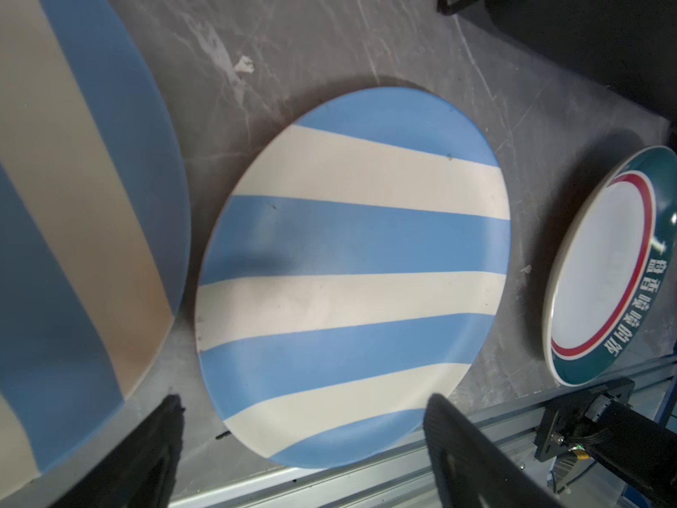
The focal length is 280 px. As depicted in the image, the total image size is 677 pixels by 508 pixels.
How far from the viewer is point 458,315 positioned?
0.22 m

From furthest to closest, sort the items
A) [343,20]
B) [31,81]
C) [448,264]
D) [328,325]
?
[448,264]
[328,325]
[343,20]
[31,81]

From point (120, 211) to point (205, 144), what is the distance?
40 mm

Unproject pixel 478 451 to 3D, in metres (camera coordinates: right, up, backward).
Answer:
(0.033, -0.045, -0.074)

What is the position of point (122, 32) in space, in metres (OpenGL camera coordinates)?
(-0.069, 0.066, -0.082)

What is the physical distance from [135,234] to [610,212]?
374mm

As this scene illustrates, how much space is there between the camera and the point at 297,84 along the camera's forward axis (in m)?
0.12

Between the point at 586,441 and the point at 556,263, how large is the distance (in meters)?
0.26

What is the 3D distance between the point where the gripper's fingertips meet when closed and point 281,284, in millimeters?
61

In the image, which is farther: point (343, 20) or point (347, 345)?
point (347, 345)

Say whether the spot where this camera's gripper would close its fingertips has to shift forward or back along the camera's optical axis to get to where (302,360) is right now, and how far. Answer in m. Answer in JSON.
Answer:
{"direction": "forward", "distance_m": 0.064}

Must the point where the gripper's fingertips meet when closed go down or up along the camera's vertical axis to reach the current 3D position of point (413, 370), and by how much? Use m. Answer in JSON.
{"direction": "down", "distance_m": 0.027}

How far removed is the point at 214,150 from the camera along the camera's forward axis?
11.2cm

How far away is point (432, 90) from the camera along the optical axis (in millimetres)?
158

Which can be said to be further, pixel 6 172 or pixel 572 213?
pixel 572 213

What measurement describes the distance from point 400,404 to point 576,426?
11.31 inches

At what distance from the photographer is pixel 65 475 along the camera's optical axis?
0.11 m

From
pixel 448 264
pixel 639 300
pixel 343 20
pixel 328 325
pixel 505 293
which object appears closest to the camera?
pixel 343 20

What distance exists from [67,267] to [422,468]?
280mm

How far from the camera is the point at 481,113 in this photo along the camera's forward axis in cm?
18.1

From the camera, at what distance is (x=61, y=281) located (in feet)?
0.30

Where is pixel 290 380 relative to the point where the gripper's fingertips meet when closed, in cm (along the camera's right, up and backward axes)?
(-1.5, -1.6, -6.2)

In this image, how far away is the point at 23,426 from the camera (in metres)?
0.10

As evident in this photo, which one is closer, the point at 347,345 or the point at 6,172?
the point at 6,172

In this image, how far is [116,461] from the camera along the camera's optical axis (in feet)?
0.20

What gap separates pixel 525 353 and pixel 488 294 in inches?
4.16

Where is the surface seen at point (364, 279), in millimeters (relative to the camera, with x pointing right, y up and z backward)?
(14, -13, -167)
